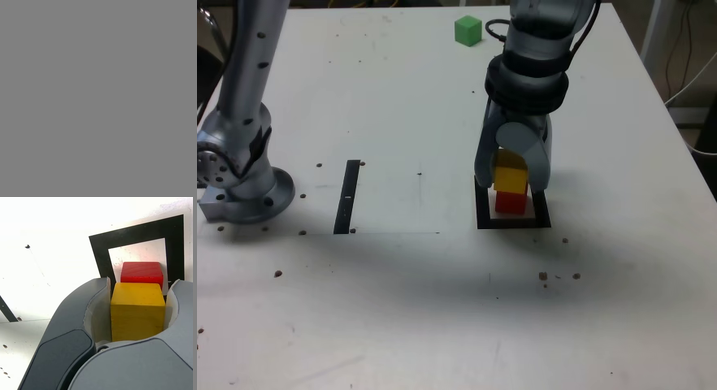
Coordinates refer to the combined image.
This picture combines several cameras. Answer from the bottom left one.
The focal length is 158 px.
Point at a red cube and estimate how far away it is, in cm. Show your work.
Position in the image: (141, 272)
Edges: (121, 268), (163, 276)
Apparent size = sqrt((163 - 121)^2 + (276 - 268)^2) = 43 px
Physical size ≈ 4.3 cm
Depth = focal length * physical size / apparent size = 158 * 4.3 / 43 = 15.8 cm
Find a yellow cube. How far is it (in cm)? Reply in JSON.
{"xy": [137, 311], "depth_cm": 11.2}
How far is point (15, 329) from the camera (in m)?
0.29
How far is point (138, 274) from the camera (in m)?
0.15
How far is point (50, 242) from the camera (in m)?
0.19
